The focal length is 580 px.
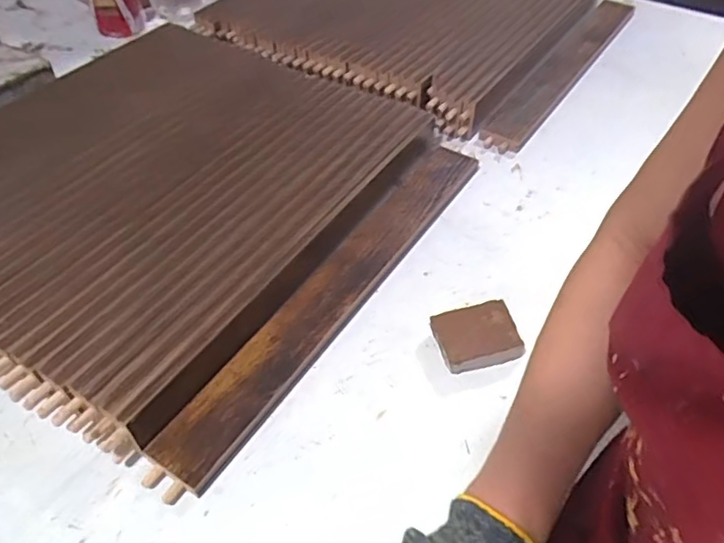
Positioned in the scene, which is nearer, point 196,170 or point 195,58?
point 196,170

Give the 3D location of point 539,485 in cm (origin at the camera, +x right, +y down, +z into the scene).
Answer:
(10.3, 12.4, 33.2)

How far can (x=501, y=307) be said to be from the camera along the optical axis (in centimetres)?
50.5

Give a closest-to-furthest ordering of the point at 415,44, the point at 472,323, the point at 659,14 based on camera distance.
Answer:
the point at 472,323
the point at 415,44
the point at 659,14

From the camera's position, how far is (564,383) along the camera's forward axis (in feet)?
1.123

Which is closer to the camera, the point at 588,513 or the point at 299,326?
the point at 588,513

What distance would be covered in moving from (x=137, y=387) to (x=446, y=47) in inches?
23.37

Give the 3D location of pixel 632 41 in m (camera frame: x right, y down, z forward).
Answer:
(0.419, -0.357, 0.890)

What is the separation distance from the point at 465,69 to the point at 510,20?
6.53 inches

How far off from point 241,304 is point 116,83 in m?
0.382

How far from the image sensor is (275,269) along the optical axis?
0.505 m

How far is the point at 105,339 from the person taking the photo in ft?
1.484

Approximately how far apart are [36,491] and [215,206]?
27.6 cm

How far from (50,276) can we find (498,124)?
0.519 m

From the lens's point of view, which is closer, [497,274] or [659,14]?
[497,274]

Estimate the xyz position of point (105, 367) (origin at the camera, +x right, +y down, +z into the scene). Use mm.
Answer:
(-192, 72, 437)

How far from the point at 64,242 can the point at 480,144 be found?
1.548 feet

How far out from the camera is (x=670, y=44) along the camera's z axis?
0.867 m

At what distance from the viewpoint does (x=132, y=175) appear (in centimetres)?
59.0

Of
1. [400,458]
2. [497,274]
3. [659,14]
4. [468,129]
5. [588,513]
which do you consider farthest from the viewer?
[659,14]

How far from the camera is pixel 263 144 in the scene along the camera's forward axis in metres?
0.621

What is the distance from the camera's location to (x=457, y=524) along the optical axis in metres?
0.324

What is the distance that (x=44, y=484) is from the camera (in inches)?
17.02
